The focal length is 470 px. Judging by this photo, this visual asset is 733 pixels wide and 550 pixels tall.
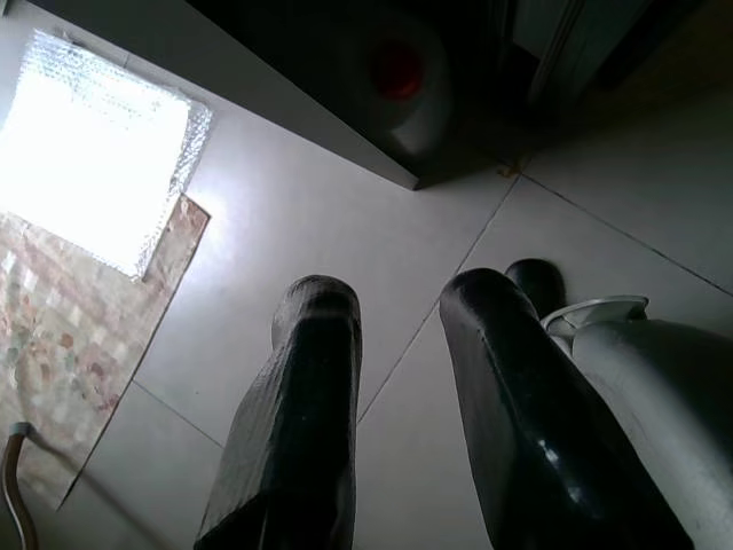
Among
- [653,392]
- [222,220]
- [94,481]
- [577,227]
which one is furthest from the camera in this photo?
[94,481]

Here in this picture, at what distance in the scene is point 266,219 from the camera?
0.67 metres

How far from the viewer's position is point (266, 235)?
67.3cm

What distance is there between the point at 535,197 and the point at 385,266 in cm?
21.2

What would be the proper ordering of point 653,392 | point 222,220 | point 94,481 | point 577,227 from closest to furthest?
point 653,392, point 577,227, point 222,220, point 94,481

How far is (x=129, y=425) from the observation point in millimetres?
777

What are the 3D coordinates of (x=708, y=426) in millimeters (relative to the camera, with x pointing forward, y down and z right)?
(151, 50, 109)

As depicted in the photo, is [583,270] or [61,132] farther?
[61,132]

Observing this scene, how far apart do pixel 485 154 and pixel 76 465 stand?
855mm

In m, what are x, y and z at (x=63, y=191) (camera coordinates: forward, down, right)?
(0.750, -0.130, -0.499)

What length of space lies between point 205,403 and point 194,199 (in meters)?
0.32

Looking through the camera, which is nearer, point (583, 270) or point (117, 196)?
point (583, 270)

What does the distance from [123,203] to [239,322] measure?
263 mm

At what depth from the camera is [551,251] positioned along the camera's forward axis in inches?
23.20

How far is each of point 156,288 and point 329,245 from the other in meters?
0.30

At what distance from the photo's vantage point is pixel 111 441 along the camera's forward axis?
790mm

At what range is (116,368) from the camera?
0.77 metres

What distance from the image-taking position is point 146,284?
734 mm

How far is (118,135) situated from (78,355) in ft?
1.23

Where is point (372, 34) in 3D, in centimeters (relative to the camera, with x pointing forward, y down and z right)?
(35.1, -17.9, 0.1)

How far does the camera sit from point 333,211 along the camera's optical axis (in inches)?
25.36

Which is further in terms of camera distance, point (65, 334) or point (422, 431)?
point (65, 334)

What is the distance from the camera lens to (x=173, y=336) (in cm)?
73.4
